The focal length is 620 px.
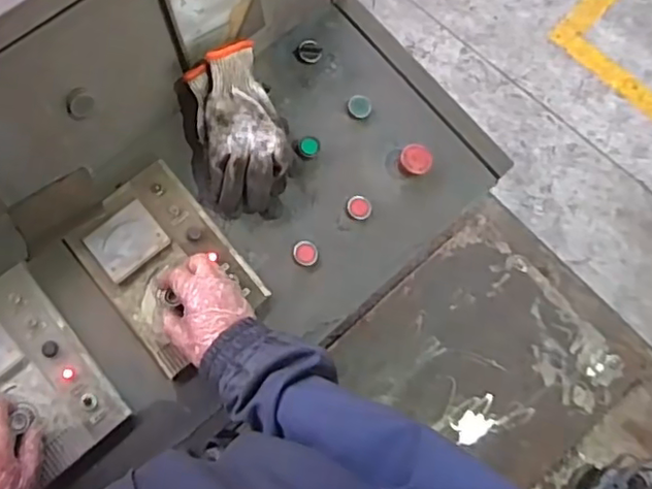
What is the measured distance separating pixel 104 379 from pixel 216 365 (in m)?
0.146

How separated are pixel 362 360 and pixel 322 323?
2.431 ft

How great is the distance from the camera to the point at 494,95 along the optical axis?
103.35 inches

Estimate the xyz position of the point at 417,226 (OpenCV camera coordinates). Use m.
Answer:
(0.107, -0.027, 0.819)

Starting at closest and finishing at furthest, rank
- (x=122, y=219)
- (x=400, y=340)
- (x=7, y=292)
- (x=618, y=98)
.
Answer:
1. (x=7, y=292)
2. (x=122, y=219)
3. (x=400, y=340)
4. (x=618, y=98)

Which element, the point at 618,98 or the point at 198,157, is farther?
the point at 618,98

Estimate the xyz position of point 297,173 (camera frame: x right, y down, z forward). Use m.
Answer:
(-0.039, -0.091, 0.788)

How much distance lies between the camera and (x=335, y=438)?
0.526 metres

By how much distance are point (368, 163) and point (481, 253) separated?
943 millimetres

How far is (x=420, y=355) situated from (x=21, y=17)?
125.3 cm

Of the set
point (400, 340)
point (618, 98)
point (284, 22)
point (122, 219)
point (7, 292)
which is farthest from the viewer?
point (618, 98)

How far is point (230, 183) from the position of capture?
709 millimetres

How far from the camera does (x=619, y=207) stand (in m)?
2.497

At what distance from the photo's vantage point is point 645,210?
2503mm

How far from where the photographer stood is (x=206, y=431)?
0.686 meters

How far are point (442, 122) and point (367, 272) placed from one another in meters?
0.226

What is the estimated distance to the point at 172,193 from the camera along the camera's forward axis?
0.706 m

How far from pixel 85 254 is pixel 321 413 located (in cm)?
31.4

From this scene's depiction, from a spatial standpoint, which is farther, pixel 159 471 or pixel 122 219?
pixel 122 219

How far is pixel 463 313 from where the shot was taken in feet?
5.328

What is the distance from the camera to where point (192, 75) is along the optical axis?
68.4 centimetres

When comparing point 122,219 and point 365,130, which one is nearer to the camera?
point 122,219

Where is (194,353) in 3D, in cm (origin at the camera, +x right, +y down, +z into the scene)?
(-13.2, 10.6, 61.1)
